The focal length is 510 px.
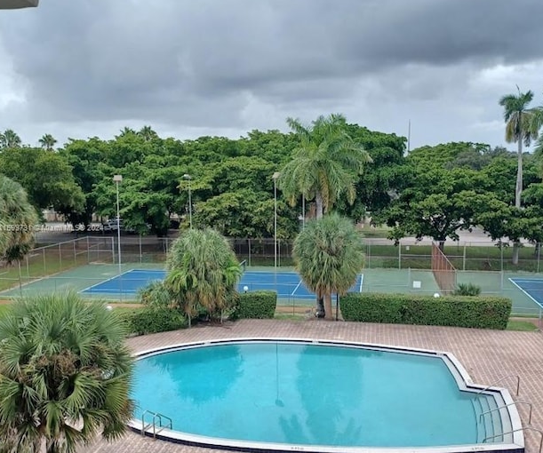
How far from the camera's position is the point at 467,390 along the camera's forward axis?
1508 cm

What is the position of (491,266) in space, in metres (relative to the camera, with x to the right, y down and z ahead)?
(15.16, 2.79, 35.28)

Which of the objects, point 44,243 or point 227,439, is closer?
point 227,439

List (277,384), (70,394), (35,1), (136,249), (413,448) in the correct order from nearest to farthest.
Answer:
(35,1)
(70,394)
(413,448)
(277,384)
(136,249)

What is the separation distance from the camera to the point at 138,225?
40.2 m

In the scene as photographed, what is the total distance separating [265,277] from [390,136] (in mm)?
15016

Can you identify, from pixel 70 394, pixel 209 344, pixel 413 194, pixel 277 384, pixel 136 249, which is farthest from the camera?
pixel 136 249

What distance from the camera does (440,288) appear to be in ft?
93.7

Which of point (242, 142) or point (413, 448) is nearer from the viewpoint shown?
point (413, 448)

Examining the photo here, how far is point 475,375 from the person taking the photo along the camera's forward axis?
51.9 ft

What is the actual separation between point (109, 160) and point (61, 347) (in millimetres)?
43491

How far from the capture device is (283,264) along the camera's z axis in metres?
37.0

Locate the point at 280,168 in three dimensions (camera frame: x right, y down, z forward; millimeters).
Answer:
(662, -4330, 38167)

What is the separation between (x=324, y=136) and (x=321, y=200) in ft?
10.9

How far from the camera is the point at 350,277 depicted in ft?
68.7

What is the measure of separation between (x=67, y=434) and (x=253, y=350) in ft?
38.8

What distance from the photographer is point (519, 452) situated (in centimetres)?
1114

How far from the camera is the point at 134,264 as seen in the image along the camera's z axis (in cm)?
3787

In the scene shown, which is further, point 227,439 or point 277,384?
point 277,384

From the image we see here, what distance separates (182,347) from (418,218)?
74.3 ft

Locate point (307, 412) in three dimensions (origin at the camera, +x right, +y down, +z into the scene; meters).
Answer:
(1.00, 5.23, 14.40)

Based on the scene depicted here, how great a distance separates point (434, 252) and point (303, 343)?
16570 millimetres

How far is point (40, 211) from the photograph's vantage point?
40178 mm
